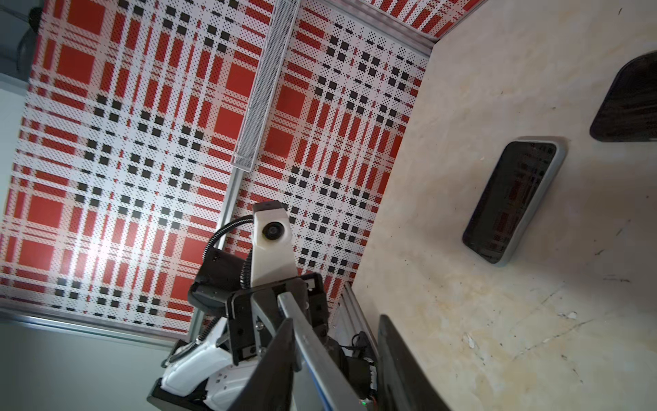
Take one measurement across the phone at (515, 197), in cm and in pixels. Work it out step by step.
Physical size ≈ 6.8 cm
Edge pixels: (487, 182), (536, 209)
Size in pixels = √((536 - 487)² + (209 - 182)²) = 56 px
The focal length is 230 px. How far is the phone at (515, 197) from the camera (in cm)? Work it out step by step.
Distance from the camera = focal length × physical size / size in pixels = 230 × 6.8 / 56 = 27.9 cm
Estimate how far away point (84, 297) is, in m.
0.645
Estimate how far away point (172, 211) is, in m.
0.653
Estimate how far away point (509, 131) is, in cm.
33.0
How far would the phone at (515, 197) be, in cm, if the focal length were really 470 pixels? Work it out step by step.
Distance from the camera = focal length × physical size / size in pixels = 470 × 6.8 / 56 = 57.1 cm
